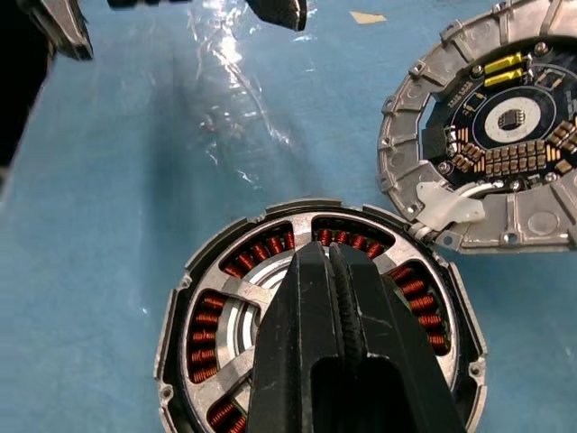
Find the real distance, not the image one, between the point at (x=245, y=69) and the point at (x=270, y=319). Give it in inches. About 9.0 in, straight-line.
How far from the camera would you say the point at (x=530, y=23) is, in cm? It's roughly 10.8 cm from the lens.
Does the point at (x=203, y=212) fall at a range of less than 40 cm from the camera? Yes
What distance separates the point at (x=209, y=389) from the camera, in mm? It's about 91 mm away.
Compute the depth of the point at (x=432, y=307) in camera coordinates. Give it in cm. It's 9.8 cm away.
